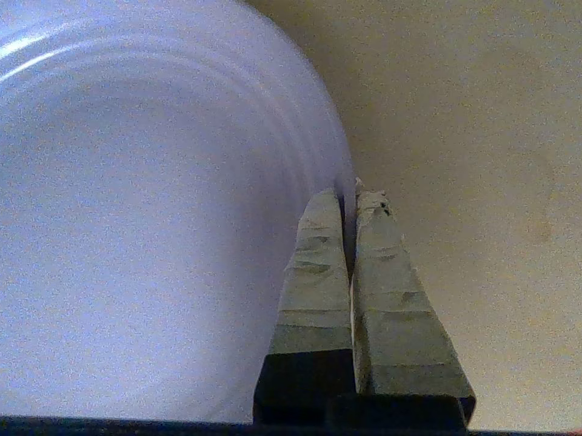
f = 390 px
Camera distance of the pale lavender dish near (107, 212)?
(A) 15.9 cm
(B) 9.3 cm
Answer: A
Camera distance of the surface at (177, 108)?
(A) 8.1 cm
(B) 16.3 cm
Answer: B
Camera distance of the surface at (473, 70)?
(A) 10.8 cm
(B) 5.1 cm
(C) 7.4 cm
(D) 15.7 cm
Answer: D
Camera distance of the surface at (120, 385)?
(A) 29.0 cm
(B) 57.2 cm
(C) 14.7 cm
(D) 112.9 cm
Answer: C
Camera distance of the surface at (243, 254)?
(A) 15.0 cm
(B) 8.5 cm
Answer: A
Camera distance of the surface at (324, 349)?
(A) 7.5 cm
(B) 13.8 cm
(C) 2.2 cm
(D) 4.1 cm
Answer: A
